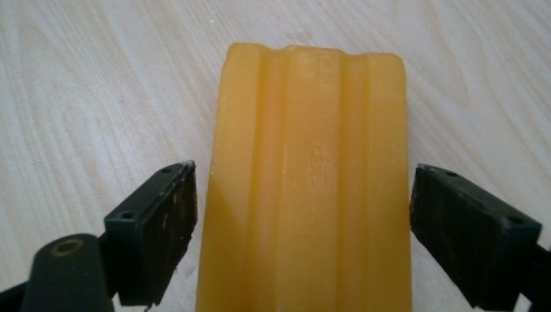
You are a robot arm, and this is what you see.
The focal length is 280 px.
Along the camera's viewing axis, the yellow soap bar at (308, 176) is 0.102 meters out.
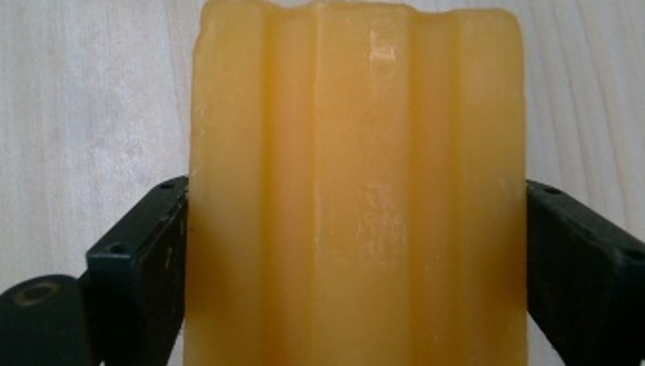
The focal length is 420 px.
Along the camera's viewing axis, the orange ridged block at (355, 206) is 0.078 meters out.
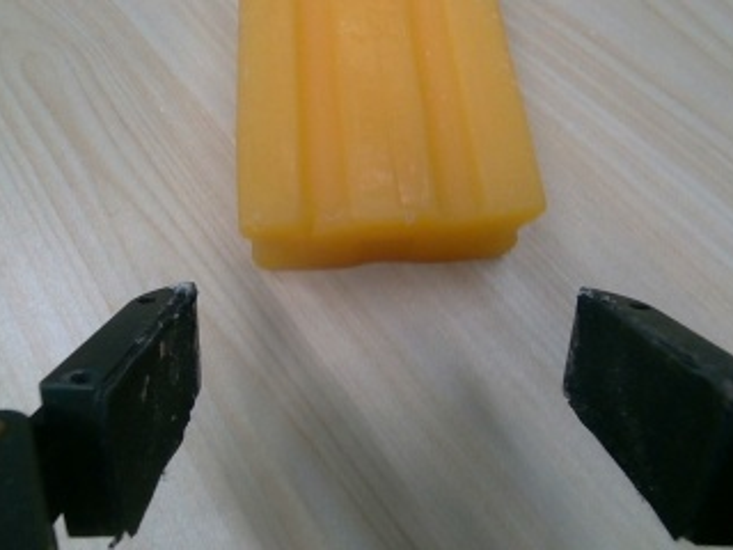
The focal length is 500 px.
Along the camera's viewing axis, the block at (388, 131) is 0.124 meters out.
